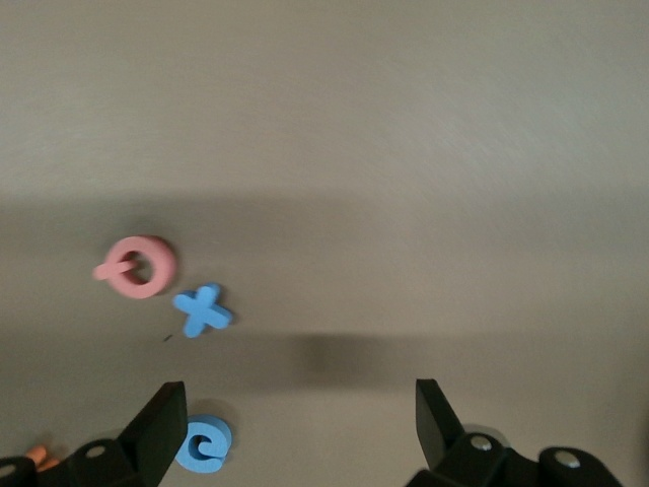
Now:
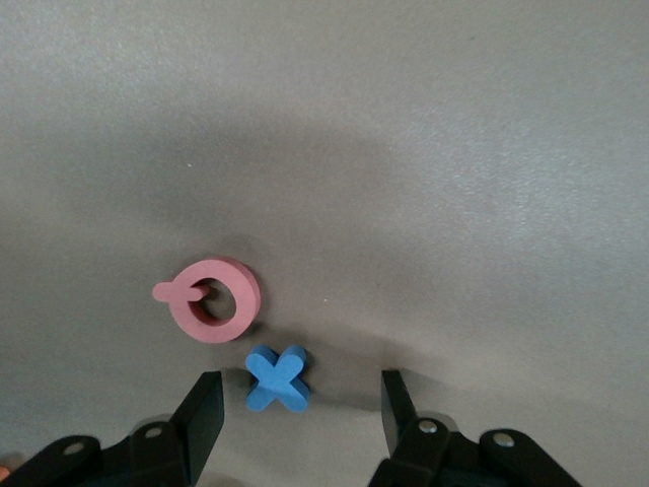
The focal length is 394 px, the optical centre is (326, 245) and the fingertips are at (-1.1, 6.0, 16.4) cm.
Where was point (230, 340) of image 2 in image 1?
[158, 291]
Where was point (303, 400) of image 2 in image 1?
[225, 318]
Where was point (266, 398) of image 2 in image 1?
[198, 325]
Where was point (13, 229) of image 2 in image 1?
out of view
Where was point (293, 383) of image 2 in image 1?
[212, 308]
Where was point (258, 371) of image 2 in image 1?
[185, 307]
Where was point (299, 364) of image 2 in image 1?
[214, 294]
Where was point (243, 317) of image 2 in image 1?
[165, 272]
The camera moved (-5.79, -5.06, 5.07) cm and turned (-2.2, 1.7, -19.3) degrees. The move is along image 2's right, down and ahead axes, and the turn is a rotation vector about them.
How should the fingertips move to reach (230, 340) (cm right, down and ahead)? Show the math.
Match in image 1: (158, 291)
Lens distortion: small
With the camera's turn undone = (158, 291) rotated by (2.2, -1.7, 19.3) degrees = (141, 216)
Disparity in y = 216 - 340 = -124 px
Pixels from centre = 216 - 245 = -29 px
Depth = (focal length · move down - pixels from centre · move ahead) / disparity = (394 · (-5.06) - (-29) · 5.07) / (-124) = (-1993.64 - (-147.03)) / (-124) = -1846.61 / (-124) = 14.9 cm
Right of the camera = (x - centre x) · depth / focal length = (230 - 326) · 14.9 / 394 = -3.6 cm
Down from the camera = (y - centre y) · depth / focal length = (340 - 245) · 14.9 / 394 = 3.6 cm
From the fingertips = (right, down, depth) - fingertips = (-3.6, 3.6, 14.9) - (-1.1, 6.0, 16.4) = (-2.5, -2.4, -1.5) cm
Would the fingertips close on that exact spot? no
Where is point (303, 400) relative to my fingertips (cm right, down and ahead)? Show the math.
Match in image 1: (225, 318)
Lens distortion: small
With the camera's turn undone = (225, 318) rotated by (2.2, -1.7, 19.3) degrees = (197, 264)
Disparity in y = 264 - 400 = -136 px
Pixels from centre = 264 - 245 = 19 px
Depth = (focal length · move down - pixels from centre · move ahead) / disparity = (394 · (-5.06) - 19 · 5.07) / (-136) = (-1993.64 - 96.33) / (-136) = -2089.97 / (-136) = 15.4 cm
Right of the camera = (x - centre x) · depth / focal length = (303 - 326) · 15.4 / 394 = -0.9 cm
Down from the camera = (y - centre y) · depth / focal length = (400 - 245) · 15.4 / 394 = 6.1 cm
From the fingertips = (right, down, depth) - fingertips = (-0.9, 6.1, 15.4) - (-1.1, 6.0, 16.4) = (0.2, 0.1, -1.0) cm
Would the fingertips close on that exact spot? yes
